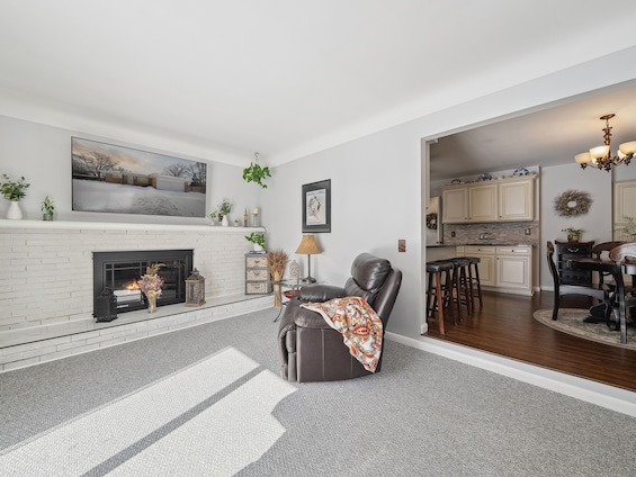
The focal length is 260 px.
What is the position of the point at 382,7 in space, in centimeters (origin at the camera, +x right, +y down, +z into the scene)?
(41, -147, 164)

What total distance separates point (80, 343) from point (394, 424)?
10.4ft

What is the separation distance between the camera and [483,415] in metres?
1.69

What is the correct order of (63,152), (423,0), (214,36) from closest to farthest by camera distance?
(423,0) < (214,36) < (63,152)

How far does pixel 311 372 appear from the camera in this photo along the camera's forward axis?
207 cm

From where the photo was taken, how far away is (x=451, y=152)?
4.27m

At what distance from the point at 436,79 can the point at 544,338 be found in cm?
291

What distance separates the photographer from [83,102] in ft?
9.42

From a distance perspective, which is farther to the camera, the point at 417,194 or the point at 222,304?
the point at 222,304

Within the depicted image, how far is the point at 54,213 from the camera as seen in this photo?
3.08 metres

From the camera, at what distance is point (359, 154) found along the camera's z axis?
133 inches

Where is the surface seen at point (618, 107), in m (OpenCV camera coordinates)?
(3.29, -1.43, 2.76)

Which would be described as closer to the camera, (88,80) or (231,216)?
(88,80)

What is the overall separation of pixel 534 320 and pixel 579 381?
1.68 metres

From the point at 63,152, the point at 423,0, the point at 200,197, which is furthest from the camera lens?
the point at 200,197

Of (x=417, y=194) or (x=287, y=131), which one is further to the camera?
(x=287, y=131)

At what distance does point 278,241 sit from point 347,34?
131 inches

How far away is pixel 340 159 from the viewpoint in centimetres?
362

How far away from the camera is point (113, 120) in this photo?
3.29 meters

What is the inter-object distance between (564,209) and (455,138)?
323cm

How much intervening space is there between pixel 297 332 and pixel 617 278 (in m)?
3.16

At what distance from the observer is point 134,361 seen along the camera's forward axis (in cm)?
252

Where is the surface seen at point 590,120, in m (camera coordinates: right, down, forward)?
(3.35, -1.44, 3.11)
